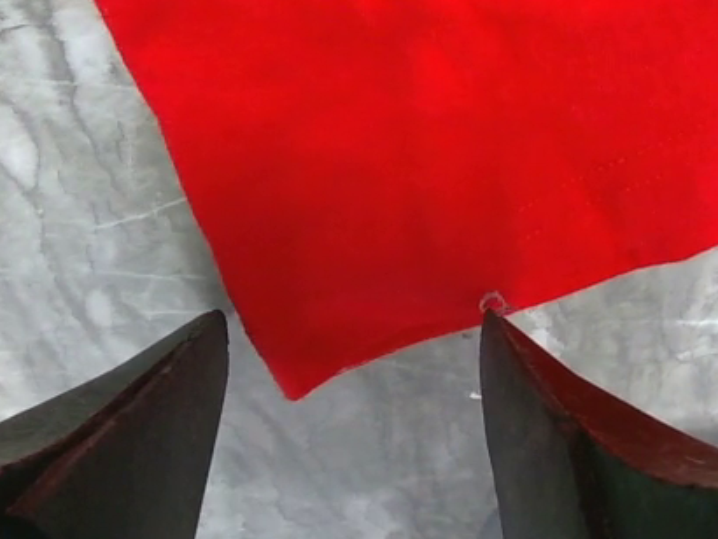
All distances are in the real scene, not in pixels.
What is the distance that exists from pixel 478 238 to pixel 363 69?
46 millimetres

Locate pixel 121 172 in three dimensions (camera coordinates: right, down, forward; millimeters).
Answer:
(-46, -19, 133)

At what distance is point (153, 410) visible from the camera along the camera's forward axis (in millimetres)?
102

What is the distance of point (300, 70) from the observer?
0.401 feet

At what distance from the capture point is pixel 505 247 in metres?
0.150

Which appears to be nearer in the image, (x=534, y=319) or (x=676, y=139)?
(x=676, y=139)

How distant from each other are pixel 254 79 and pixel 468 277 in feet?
0.209

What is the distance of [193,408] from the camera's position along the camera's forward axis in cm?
12.3

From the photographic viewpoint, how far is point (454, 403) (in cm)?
17.7

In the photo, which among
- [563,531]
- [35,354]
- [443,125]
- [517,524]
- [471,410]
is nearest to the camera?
[563,531]

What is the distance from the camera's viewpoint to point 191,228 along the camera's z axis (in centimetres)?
14.1

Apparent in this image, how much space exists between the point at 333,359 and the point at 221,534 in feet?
0.242

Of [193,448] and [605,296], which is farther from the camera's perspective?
[605,296]

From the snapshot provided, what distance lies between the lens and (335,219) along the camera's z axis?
14.2cm

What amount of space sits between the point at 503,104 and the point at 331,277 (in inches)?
2.02

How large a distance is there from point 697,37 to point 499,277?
62 millimetres

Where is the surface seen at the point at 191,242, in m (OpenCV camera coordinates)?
(-0.035, -0.006, 0.143)

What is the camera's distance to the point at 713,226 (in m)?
0.151

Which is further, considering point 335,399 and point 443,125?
point 335,399

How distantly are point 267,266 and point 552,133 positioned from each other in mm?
65

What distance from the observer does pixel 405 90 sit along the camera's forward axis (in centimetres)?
12.6

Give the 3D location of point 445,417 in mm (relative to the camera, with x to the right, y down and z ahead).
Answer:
(22, 38, 180)

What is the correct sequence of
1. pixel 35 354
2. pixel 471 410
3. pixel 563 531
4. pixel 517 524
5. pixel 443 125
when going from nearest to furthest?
pixel 563 531, pixel 517 524, pixel 443 125, pixel 35 354, pixel 471 410
